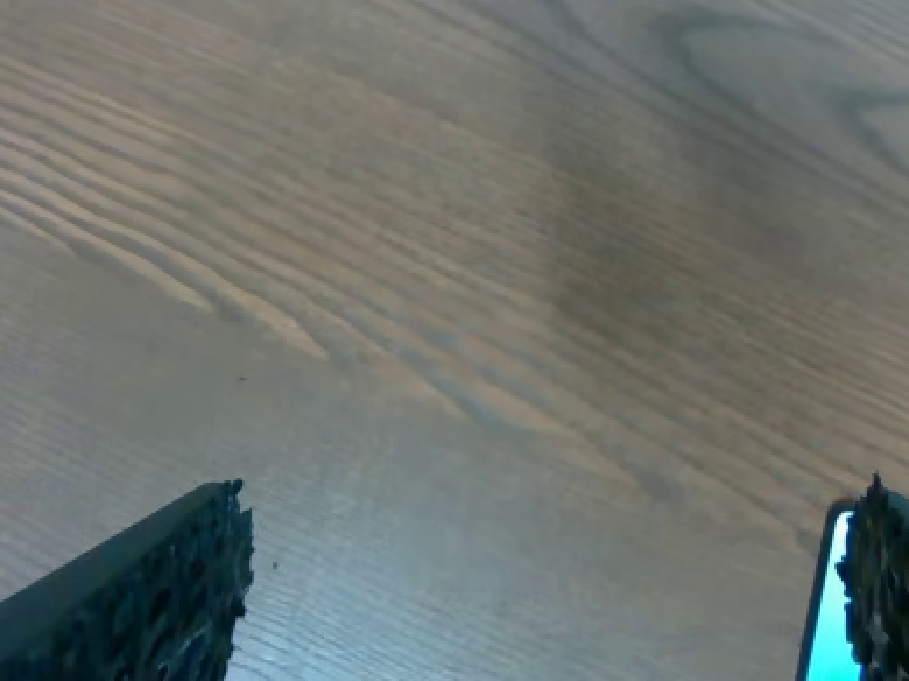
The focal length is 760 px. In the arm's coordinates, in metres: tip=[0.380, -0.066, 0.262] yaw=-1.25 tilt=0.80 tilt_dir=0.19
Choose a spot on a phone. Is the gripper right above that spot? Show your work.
Phone: at (823, 607)
Going straight down, the gripper lands at: (470, 523)
Offset right in the image: about 0.167 m
Offset up in the image: about -0.037 m
Image right, in the arm's axes = (cos(yaw), sin(yaw)) = (cos(-1.25), sin(-1.25)) = (0.315, -0.949)
Image up, in the arm's axes = (-sin(yaw), cos(yaw)) = (0.949, 0.315)
Move = offset right * image right + offset up * image up = 0.167 * (0.315, -0.949) + (-0.037) * (0.949, 0.315) = (0.017, -0.170) m
Goal = tip + move = (0.380, -0.066) + (0.017, -0.170) = (0.397, -0.236) m
Length of the move = sqrt(0.017^2 + (-0.170)^2) = 0.171 m
Lined up (within 0.02 m)? 0.171 >= 0.02, so no
